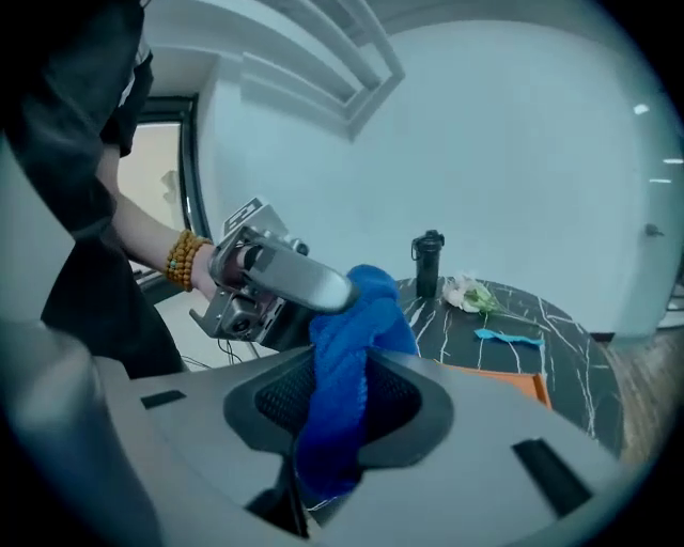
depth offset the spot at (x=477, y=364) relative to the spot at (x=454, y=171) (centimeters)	-59.0
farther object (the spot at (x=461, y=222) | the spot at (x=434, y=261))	spot at (x=461, y=222)
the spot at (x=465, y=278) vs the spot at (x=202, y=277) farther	spot at (x=465, y=278)
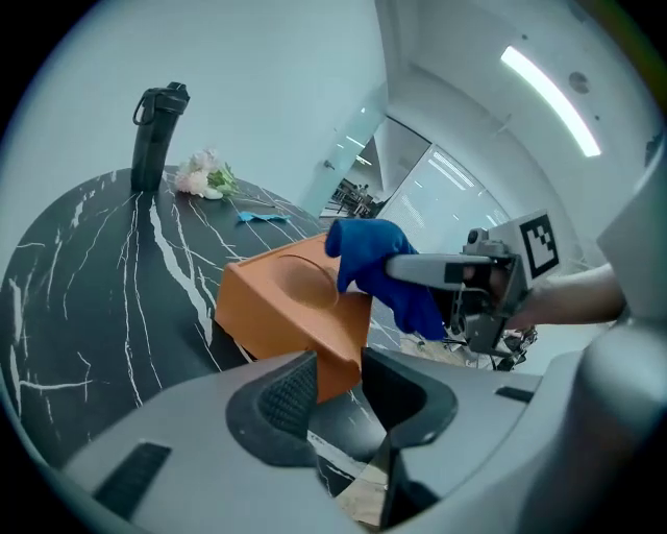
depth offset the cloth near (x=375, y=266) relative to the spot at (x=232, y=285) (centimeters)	4.6
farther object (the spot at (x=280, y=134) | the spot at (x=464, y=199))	spot at (x=464, y=199)
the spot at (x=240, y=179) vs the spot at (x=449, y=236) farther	spot at (x=449, y=236)
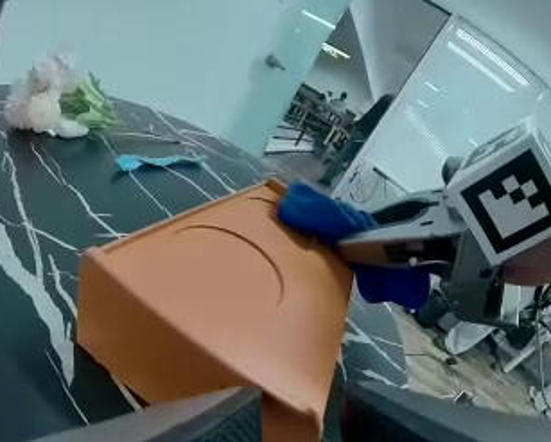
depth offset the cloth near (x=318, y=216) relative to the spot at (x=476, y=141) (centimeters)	-190.3
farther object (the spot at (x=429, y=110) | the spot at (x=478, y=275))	spot at (x=429, y=110)
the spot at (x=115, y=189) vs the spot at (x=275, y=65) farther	spot at (x=275, y=65)
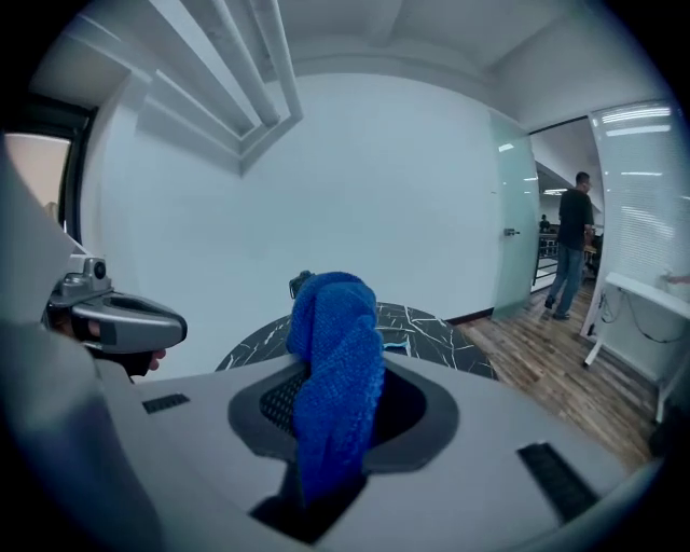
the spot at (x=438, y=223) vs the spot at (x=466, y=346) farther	spot at (x=438, y=223)
